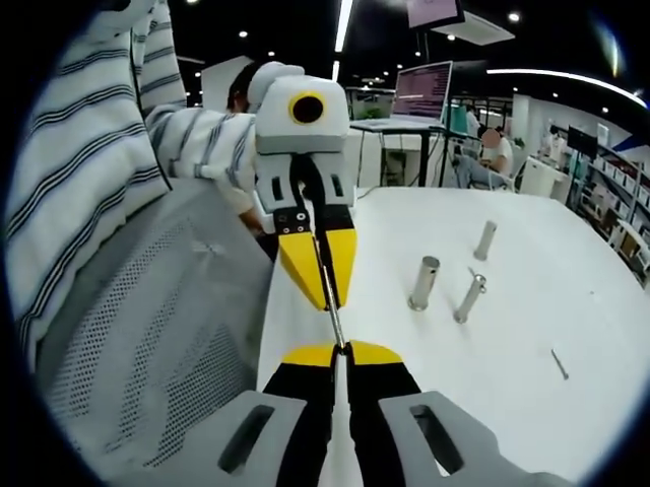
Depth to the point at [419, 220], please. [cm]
39.9
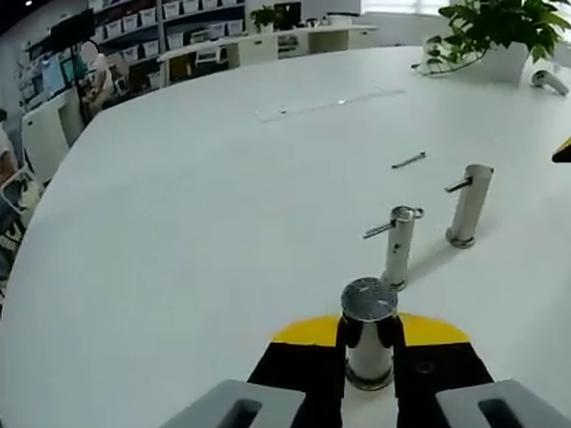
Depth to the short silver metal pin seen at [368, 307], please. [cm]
9.3
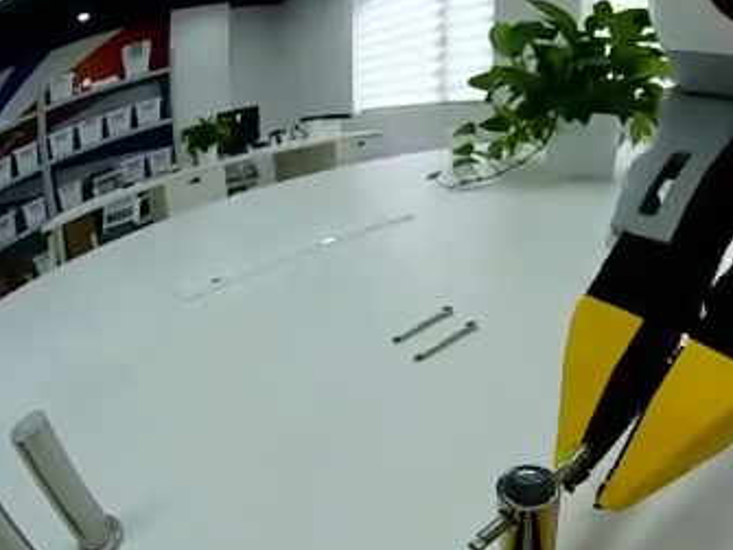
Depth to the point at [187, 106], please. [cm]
466.1
